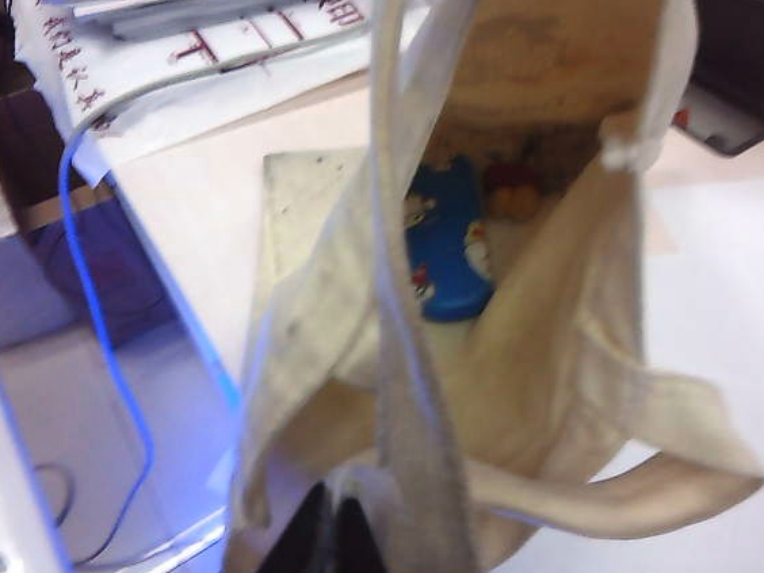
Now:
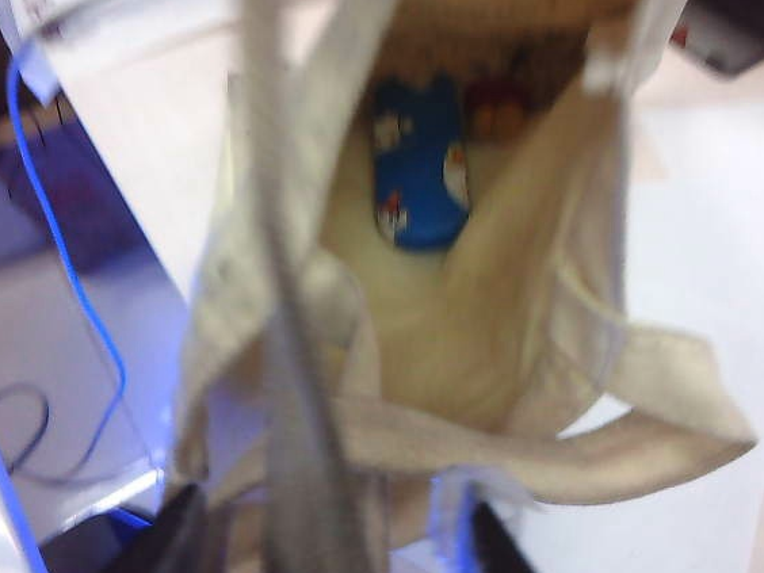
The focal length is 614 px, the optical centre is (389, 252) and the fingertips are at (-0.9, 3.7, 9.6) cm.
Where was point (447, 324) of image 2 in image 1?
[477, 389]
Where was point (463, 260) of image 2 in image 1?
[490, 329]
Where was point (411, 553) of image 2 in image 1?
out of view
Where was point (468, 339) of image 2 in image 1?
[495, 403]
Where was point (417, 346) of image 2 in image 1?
[451, 410]
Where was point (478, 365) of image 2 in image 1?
[508, 427]
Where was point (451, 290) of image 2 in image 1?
[479, 357]
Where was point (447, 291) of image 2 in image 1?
[476, 359]
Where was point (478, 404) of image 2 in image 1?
[511, 461]
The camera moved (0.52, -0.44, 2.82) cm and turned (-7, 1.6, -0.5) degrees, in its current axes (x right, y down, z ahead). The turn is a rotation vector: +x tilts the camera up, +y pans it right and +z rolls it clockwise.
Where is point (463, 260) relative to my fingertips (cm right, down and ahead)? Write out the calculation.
In image 1: (490, 329)
Lens distortion: small
With the camera's turn undone = (490, 329) rotated by (7, -1.6, 0.5) degrees = (471, 254)
Disparity in x = 471 - 463 = 8 px, too small to triangulate
Estimated depth ≈ 34.7 cm
Right of the camera = (x - centre x) · depth / focal length = (463 - 389) · 34.7 / 614 = 4.2 cm
Down from the camera = (y - centre y) · depth / focal length = (260 - 252) · 34.7 / 614 = 0.5 cm
From the fingertips = (right, down, depth) - fingertips = (4.2, 0.5, 34.7) - (-0.9, 3.7, 9.6) = (5.1, -3.2, 25.1) cm
Is that point where the fingertips would close? no
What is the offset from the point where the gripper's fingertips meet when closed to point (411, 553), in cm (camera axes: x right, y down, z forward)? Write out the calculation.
In image 1: out of view, so can't triangulate
Estimated depth ≈ 29.3 cm
Right of the camera ≈ 1.0 cm
Down from the camera ≈ 14.2 cm
From the fingertips = (right, down, depth) - fingertips = (1.0, 14.2, 29.3) - (-0.9, 3.7, 9.6) = (1.9, 10.5, 19.7) cm
Is that point where the fingertips would close? no
